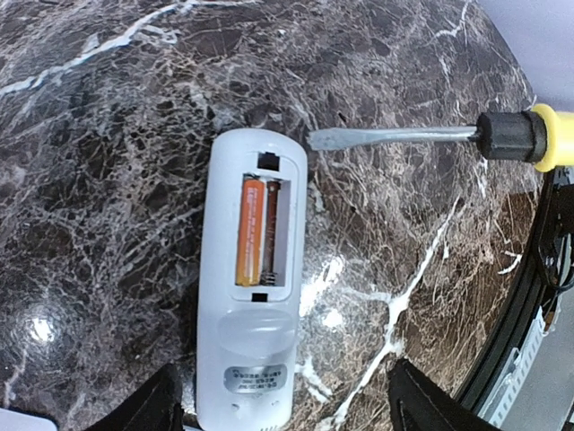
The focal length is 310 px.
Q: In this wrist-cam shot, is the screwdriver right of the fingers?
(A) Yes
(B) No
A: (A)
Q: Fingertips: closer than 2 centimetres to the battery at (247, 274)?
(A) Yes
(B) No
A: (B)
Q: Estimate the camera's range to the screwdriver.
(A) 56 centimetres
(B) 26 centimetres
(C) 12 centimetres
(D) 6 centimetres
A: (D)
